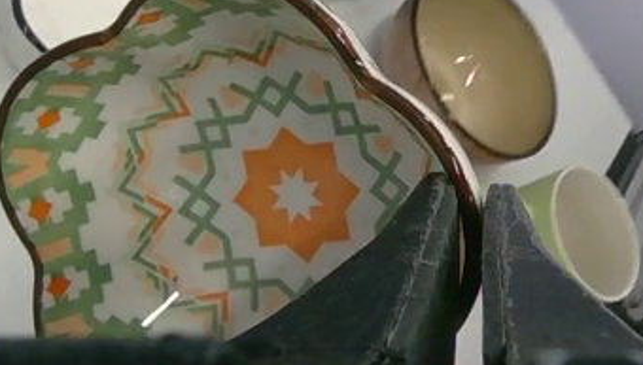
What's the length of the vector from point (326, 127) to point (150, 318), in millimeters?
approx 55 millimeters
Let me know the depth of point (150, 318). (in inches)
Around 7.4 inches.
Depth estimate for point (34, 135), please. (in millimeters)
The depth is 175 millimeters.
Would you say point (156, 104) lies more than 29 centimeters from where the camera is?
No.
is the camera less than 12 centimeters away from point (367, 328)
Yes.
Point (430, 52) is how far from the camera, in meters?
I'd say 0.544 meters.
